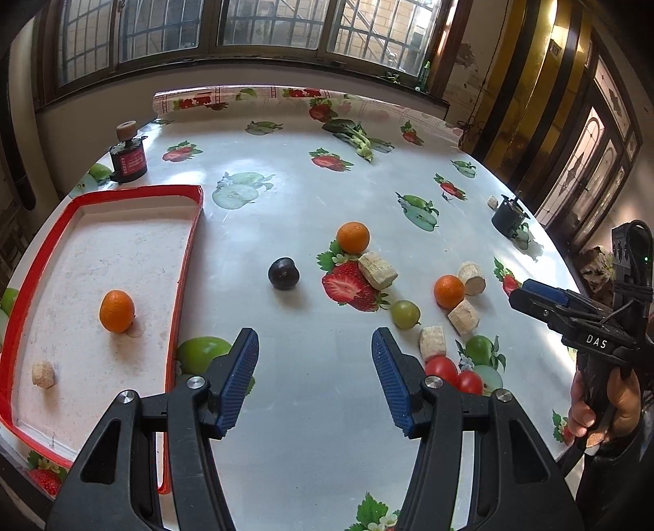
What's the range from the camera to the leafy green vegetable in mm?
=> 476mm or so.
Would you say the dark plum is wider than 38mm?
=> No
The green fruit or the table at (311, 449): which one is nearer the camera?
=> I'd say the table.
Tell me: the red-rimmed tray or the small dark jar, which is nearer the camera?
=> Looks like the red-rimmed tray.
